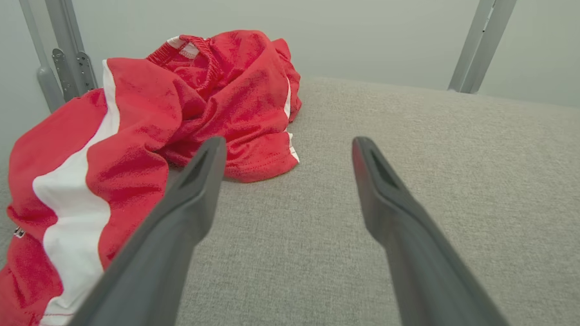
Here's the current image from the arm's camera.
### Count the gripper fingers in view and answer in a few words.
Two gripper fingers

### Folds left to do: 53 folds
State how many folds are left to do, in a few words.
53 folds

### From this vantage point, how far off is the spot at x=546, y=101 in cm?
77.2 centimetres

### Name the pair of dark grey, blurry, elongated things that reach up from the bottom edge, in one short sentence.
They are the fingers of the gripper.

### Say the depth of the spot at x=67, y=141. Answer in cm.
23.8 centimetres

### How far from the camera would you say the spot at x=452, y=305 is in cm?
6.0 centimetres

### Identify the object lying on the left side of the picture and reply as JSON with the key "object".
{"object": "red and white garment"}

